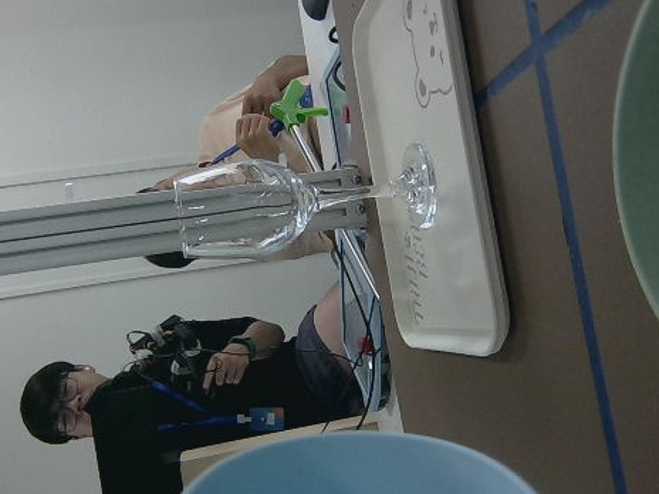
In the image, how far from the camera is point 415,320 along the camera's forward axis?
607 millimetres

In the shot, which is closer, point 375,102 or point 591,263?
point 591,263

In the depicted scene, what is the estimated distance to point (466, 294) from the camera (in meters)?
0.482

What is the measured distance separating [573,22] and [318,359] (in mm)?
1325

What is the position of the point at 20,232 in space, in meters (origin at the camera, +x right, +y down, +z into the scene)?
(-0.305, -0.015, 0.642)

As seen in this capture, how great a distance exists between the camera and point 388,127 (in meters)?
0.607

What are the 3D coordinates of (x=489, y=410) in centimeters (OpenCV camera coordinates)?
(11.5, 11.8, 47.7)

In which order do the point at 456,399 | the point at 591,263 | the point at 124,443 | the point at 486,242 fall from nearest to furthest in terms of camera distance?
the point at 591,263, the point at 486,242, the point at 456,399, the point at 124,443

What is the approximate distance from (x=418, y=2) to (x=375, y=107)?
149mm

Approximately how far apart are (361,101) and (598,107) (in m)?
0.353

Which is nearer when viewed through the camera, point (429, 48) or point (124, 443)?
point (429, 48)

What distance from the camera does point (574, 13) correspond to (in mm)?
314

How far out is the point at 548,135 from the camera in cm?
34.9

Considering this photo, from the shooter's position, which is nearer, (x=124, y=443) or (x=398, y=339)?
(x=398, y=339)

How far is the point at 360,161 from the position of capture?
0.711 meters

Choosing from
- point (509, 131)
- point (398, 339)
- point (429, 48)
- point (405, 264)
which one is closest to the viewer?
point (509, 131)

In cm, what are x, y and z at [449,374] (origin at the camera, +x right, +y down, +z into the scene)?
(10.0, 10.6, 55.0)

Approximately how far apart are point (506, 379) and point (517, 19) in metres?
0.226

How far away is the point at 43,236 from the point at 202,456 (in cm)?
74.9

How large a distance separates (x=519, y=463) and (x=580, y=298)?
15.5cm

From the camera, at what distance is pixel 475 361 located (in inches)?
19.30

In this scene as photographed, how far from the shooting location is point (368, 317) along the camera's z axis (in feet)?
3.577

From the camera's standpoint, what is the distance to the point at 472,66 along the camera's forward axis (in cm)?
42.6
